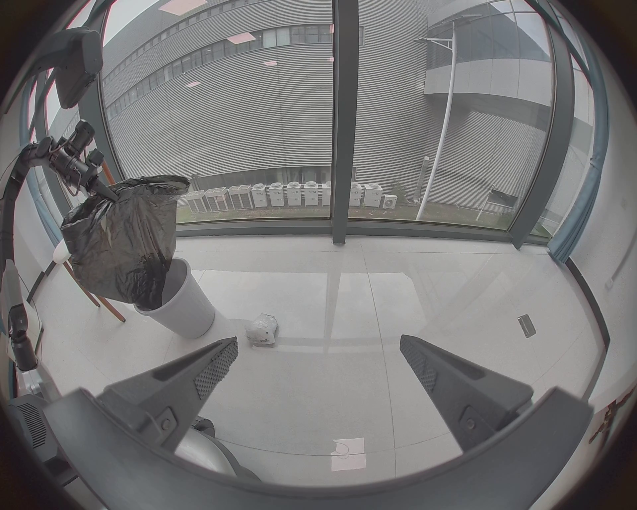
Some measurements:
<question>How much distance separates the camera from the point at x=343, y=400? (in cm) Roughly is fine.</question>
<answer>39</answer>
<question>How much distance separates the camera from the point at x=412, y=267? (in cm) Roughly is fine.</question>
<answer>74</answer>
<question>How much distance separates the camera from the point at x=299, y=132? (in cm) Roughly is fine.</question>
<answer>66</answer>
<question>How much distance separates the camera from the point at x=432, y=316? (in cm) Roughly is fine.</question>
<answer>56</answer>
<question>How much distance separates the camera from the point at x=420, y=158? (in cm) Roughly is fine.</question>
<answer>69</answer>
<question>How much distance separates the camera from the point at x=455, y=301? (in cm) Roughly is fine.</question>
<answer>59</answer>
